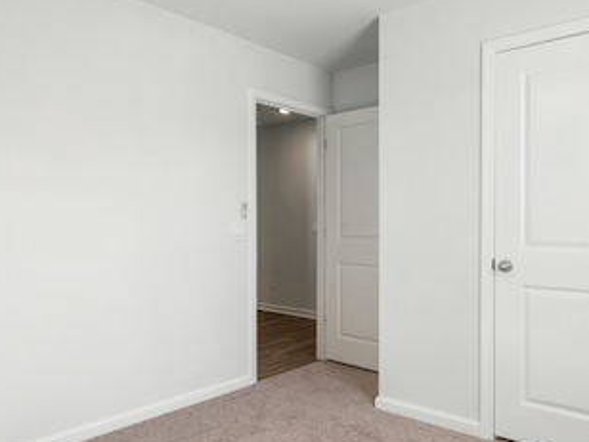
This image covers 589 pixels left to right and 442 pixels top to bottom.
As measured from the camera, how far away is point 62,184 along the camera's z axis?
2737mm

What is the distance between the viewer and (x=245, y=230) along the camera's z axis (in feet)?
12.1

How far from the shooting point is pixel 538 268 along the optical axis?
8.32ft

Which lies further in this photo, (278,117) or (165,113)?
(278,117)

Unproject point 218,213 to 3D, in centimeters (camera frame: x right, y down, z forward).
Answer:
(-48, -4, 351)

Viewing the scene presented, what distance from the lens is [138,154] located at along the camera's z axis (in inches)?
121

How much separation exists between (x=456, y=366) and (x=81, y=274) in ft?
6.67

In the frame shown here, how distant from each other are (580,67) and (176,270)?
7.80 ft

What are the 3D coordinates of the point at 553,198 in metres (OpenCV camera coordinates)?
(1.23, -0.10, 2.50)

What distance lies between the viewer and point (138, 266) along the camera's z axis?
10.0 ft

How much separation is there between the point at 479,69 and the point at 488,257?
37.6 inches

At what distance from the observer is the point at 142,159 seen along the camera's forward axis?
309 centimetres

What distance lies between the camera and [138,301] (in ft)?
9.96

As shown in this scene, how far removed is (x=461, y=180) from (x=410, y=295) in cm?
70

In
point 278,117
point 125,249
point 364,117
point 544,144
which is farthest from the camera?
point 278,117

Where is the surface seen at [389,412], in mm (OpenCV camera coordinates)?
(563, 1135, 3065)

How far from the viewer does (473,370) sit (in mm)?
2737

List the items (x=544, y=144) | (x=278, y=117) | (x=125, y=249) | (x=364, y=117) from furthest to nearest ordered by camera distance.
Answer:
(x=278, y=117), (x=364, y=117), (x=125, y=249), (x=544, y=144)

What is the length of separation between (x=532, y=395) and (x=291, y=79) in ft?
8.80

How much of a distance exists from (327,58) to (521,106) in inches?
70.2

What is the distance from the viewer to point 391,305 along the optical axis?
123 inches

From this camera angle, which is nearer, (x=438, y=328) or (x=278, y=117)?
(x=438, y=328)
